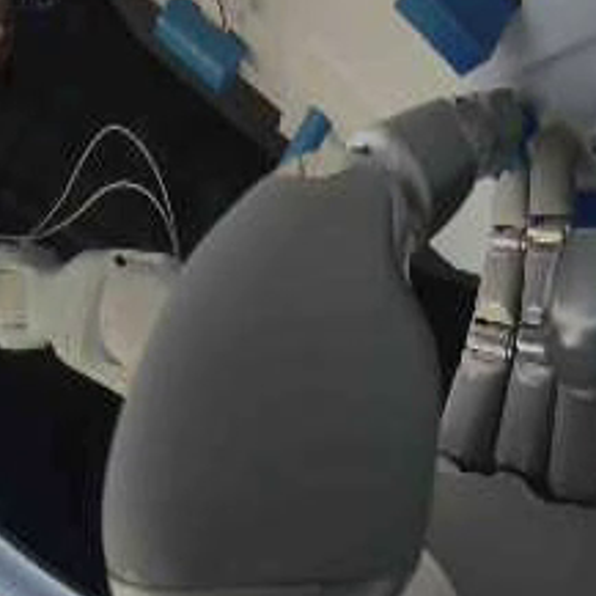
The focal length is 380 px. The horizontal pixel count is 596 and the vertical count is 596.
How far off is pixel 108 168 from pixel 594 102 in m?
0.725

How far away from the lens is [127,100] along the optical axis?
1.955ft

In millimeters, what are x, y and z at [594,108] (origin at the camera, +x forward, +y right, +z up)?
(69, 75, 40)

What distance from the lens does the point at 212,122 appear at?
2.099 ft

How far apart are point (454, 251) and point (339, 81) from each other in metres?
0.178

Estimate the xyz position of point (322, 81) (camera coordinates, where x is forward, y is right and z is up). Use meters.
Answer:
(0.188, 0.010, 0.094)

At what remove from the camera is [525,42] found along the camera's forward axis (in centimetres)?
6.7

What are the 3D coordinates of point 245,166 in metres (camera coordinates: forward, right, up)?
(0.678, -0.101, 0.191)

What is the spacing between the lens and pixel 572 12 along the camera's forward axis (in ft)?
0.165

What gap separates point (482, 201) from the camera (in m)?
0.169

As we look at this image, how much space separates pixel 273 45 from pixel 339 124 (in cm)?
5.7

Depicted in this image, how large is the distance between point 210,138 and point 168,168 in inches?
3.40

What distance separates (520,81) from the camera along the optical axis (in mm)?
83

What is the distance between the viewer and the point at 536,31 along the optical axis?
0.062 meters

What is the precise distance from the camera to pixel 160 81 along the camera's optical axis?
1.962 feet

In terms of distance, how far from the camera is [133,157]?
630 mm
